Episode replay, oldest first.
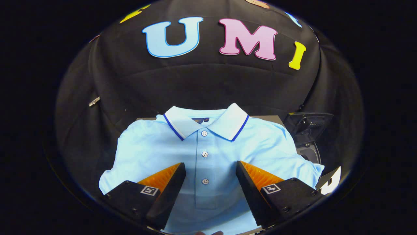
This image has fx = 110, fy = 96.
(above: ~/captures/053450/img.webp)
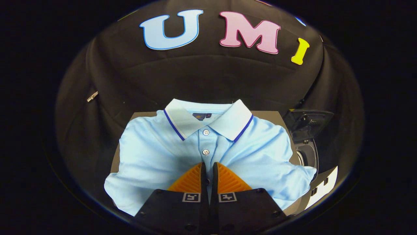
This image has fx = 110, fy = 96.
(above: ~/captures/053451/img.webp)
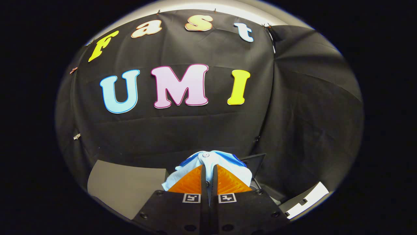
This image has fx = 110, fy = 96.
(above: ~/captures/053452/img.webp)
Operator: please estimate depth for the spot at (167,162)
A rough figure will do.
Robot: 83 centimeters.
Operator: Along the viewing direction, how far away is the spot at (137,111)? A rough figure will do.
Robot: 60 centimeters.
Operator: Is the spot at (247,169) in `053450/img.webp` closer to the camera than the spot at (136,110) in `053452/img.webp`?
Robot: Yes.
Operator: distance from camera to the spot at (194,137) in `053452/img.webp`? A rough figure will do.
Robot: 81 centimeters.
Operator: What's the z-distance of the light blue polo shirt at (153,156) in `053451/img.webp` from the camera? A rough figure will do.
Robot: 14 centimeters.
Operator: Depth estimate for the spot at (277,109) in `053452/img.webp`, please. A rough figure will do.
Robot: 79 centimeters.
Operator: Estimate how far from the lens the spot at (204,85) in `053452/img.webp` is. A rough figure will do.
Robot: 66 centimeters.
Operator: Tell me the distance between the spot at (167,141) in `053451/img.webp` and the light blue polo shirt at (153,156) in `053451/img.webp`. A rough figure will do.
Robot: 4 centimeters.
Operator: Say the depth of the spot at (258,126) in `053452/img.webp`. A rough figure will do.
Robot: 94 centimeters.
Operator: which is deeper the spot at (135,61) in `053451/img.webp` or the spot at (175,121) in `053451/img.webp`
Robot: The spot at (135,61) in `053451/img.webp`.
